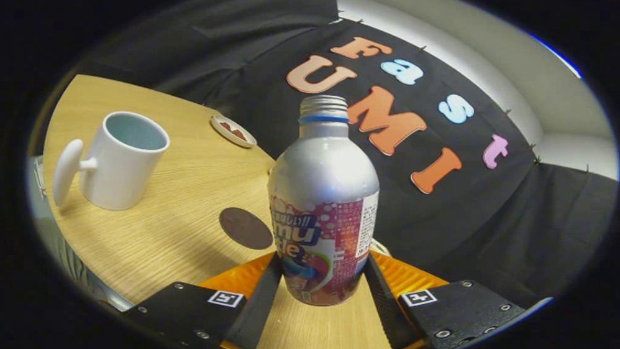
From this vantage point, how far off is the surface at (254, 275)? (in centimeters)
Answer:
10.5 centimeters
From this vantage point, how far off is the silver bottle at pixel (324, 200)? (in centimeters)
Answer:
9.9 centimeters
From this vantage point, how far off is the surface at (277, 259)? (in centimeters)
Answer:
14.1 centimeters
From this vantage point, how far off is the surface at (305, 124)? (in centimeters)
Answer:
11.2 centimeters
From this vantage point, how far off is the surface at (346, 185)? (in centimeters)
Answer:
10.0 centimeters
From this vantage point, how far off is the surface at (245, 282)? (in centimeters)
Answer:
9.6 centimeters
